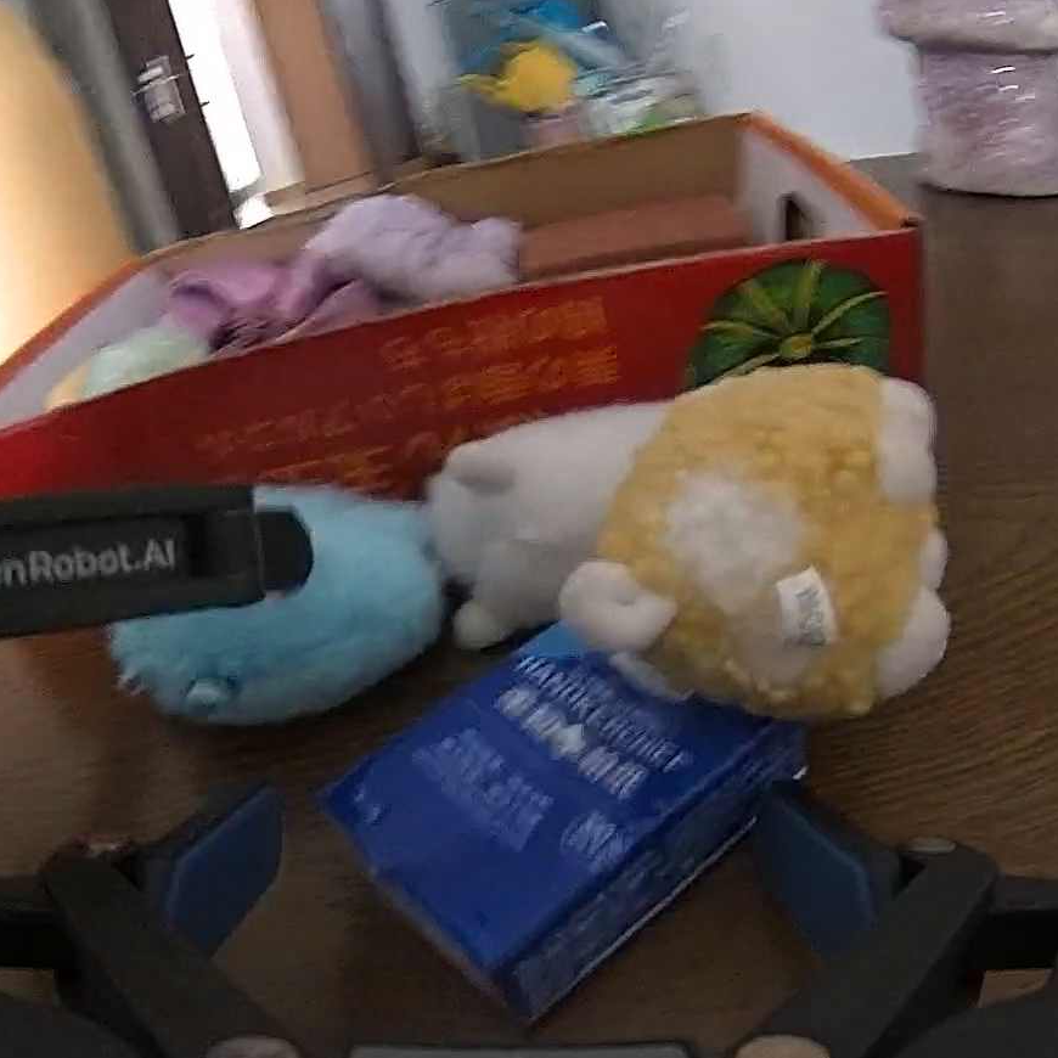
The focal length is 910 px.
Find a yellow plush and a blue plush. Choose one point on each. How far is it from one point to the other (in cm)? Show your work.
Yellow plush: at (772, 546), depth ≈ 11.9 cm
Blue plush: at (367, 613), depth ≈ 19.2 cm
Offset in the image plane ≈ 6.8 cm
Depth offset = 19.2 - 11.9 = 7.3 cm
Total distance = √(offset in the image plane² + depth offset²) = √(6.8² + 7.3²) = 10.0 cm
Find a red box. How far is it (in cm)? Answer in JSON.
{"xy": [367, 404], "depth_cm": 23.9}
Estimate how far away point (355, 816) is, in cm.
15.0
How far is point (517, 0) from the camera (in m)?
2.260
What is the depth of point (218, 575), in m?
0.131
